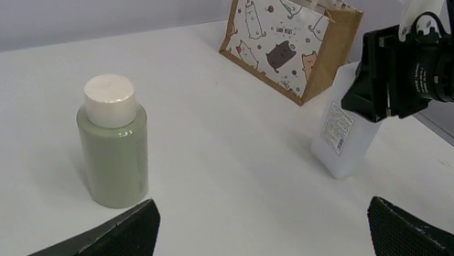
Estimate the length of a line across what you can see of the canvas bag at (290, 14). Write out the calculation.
Real span ≈ 23.6 cm
Endpoints: (234, 0), (356, 31)
Apparent span = sqrt((356 - 234)^2 + (31 - 0)^2) = 126 px
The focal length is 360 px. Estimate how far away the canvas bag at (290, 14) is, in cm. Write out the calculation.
Distance from the camera = focal length * real span / apparent span = 360 * 23.6 / 126 = 67.4 cm
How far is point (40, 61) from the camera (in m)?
0.599
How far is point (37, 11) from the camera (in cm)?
58.7
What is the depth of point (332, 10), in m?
0.579
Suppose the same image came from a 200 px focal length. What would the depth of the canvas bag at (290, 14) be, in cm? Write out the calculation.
Distance from the camera = focal length * real span / apparent span = 200 * 23.6 / 126 = 37.5 cm
